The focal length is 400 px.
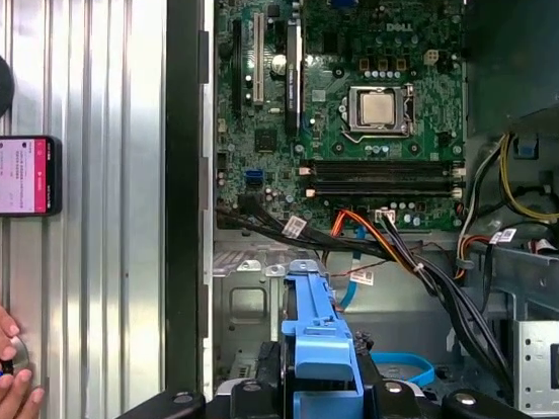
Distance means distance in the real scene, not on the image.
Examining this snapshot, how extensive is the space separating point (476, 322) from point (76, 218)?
0.380 meters

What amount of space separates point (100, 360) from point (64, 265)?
0.103 metres

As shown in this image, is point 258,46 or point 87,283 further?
point 87,283

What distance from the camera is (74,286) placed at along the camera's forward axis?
408 millimetres

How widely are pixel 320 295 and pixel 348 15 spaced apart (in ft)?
0.996

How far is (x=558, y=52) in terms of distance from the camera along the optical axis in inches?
10.42

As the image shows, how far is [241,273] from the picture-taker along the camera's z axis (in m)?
0.405

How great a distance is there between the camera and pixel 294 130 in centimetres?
33.3

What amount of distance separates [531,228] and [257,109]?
0.288 meters

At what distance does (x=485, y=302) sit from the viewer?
32.4 centimetres

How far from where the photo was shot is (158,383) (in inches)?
16.03

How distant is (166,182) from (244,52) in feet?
0.680

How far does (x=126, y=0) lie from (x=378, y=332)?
0.426m

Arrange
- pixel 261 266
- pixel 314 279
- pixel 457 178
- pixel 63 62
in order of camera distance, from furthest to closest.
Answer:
pixel 63 62
pixel 457 178
pixel 261 266
pixel 314 279

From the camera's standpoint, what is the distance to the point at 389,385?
4.62 inches

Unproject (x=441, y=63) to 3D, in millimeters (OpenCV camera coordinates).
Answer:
(160, -145, 390)

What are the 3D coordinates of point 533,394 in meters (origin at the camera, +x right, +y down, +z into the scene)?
(0.159, 0.116, 0.247)

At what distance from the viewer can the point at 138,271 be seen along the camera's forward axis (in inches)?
16.08

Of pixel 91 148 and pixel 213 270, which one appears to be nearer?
pixel 213 270

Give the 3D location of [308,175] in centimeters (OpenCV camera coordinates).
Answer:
(2.8, -3.2, 38.1)

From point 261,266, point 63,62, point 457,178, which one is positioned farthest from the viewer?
point 63,62

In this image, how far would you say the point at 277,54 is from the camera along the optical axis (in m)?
0.386

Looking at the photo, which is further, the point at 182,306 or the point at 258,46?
the point at 258,46
